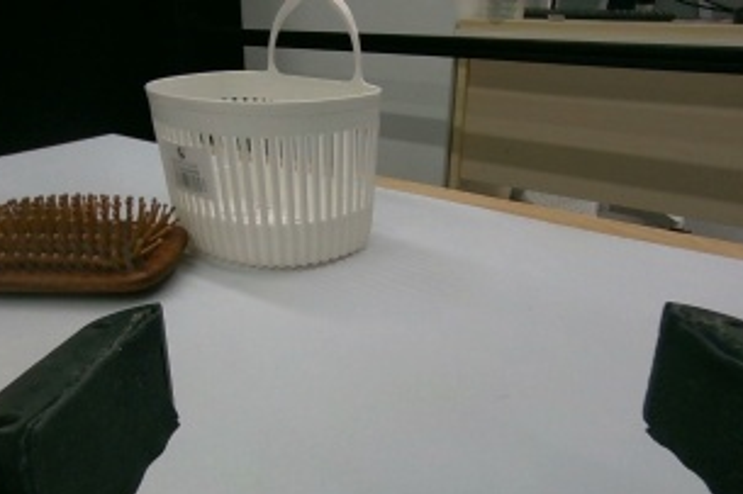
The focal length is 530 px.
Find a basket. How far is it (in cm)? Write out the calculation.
Pixel: (266, 171)
Edge pixels: (164, 164), (378, 115)
Apparent size = sqrt((378 - 164)**2 + (164 - 115)**2) = 220 px
Physical size ~ 13.1 cm
Distance = focal length * physical size / apparent size = 530 * 13.1 / 220 = 31.6 cm
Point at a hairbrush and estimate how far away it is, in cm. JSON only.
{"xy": [66, 244], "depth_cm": 29.2}
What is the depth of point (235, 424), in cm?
20.5
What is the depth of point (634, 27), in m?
1.184
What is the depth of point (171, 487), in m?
0.177
